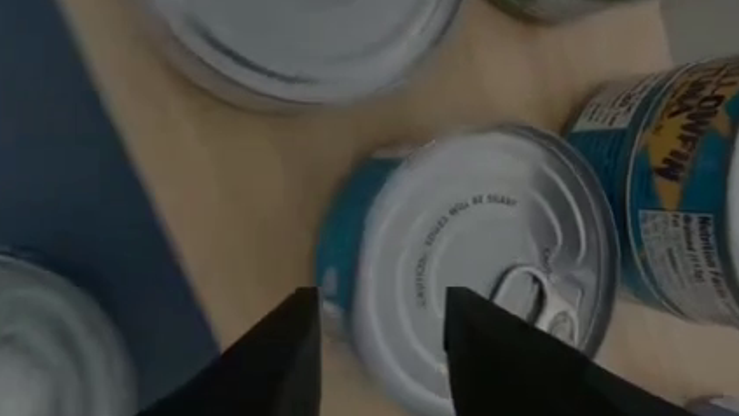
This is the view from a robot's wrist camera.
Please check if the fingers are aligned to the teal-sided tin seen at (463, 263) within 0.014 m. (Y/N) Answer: N
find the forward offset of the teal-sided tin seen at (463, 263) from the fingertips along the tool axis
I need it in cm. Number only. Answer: 3.4
